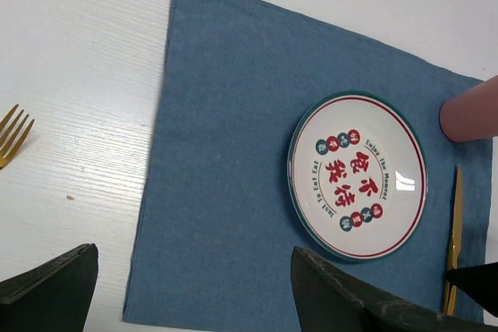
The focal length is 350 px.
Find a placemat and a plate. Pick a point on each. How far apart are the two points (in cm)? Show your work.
Placemat: at (250, 63), depth ~ 39.3 cm
Plate: at (358, 179), depth ~ 42.6 cm
Difference across the image ~ 18.6 cm
Depth difference = 42.6 - 39.3 = 3.3 cm
Total distance = sqrt(difference across the image**2 + depth difference**2) = sqrt(18.6**2 + 3.3**2) = 18.9 cm
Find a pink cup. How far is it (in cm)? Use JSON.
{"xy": [468, 115], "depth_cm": 44.1}
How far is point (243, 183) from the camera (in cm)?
38.2
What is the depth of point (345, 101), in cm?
41.3
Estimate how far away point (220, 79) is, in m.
0.380
